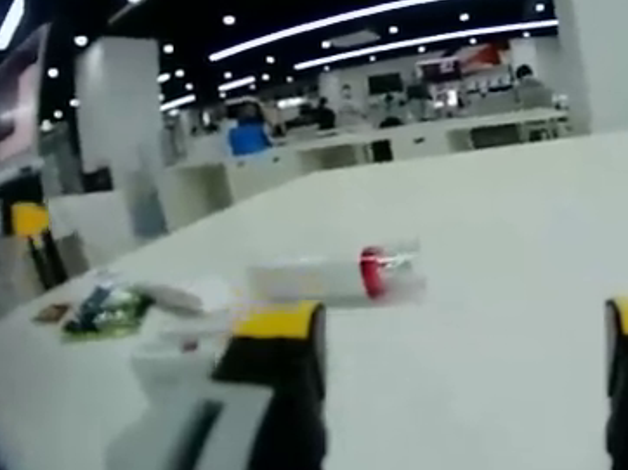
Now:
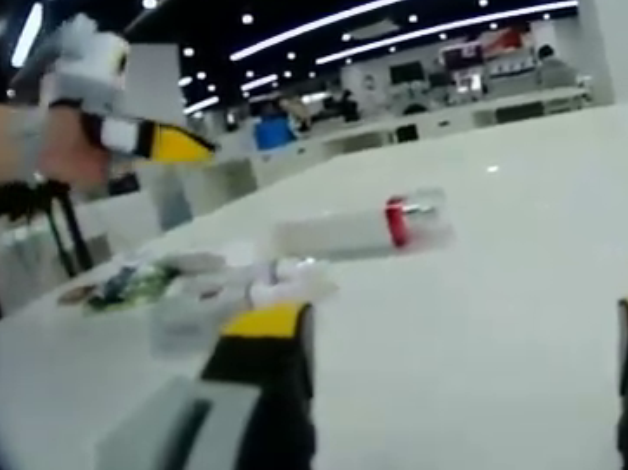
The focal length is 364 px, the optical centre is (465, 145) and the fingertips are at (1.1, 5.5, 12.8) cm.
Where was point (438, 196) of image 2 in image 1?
[412, 250]
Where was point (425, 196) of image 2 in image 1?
[401, 251]
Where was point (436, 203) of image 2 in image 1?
[410, 257]
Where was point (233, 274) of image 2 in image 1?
[210, 321]
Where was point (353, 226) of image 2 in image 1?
[327, 275]
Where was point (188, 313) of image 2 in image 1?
[166, 359]
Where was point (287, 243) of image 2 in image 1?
[262, 288]
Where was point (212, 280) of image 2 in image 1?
[189, 325]
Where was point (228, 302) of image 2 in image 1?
[206, 354]
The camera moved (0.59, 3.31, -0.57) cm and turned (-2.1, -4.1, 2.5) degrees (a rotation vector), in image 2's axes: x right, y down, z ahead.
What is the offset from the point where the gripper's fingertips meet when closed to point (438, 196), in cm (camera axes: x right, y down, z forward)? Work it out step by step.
In image 1: (412, 250)
Lens distortion: small
Without the rotation = (412, 250) rotated by (2.1, 4.1, -2.5) degrees = (443, 237)
Shift in y = 237 - 196 = 41 px
Pixels from centre = 237 - 145 = 92 px
Depth = (focal length · move down - pixels from centre · move ahead) / shift = (364 · 3.31 - 92 · (-0.57)) / 41 = (1204.84 - (-52.44)) / 41 = 1257.28 / 41 = 30.7 cm
Right of the camera = (x - centre x) · depth / focal length = (438 - 465) · 30.7 / 364 = -2.3 cm
Down from the camera = (y - centre y) · depth / focal length = (196 - 145) · 30.7 / 364 = 4.3 cm
From the fingertips = (right, down, depth) - fingertips = (-2.3, 4.3, 30.7) - (1.1, 5.5, 12.8) = (-3.4, -1.2, 17.9) cm
If I closed now, would that point be between the fingertips? no
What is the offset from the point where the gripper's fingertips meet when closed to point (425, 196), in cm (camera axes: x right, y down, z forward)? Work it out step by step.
In image 1: (401, 251)
Lens distortion: small
Without the rotation = (401, 251) rotated by (2.1, 4.1, -2.5) degrees = (432, 238)
Shift in y = 238 - 196 = 42 px
Pixels from centre = 238 - 145 = 93 px
Depth = (focal length · move down - pixels from centre · move ahead) / shift = (364 · 3.31 - 93 · (-0.57)) / 42 = (1204.84 - (-53.01)) / 42 = 1257.85 / 42 = 29.9 cm
Right of the camera = (x - centre x) · depth / focal length = (425 - 465) · 29.9 / 364 = -3.3 cm
Down from the camera = (y - centre y) · depth / focal length = (196 - 145) · 29.9 / 364 = 4.2 cm
From the fingertips = (right, down, depth) - fingertips = (-3.3, 4.2, 29.9) - (1.1, 5.5, 12.8) = (-4.4, -1.3, 17.1) cm
If I closed now, would that point be between the fingertips? no
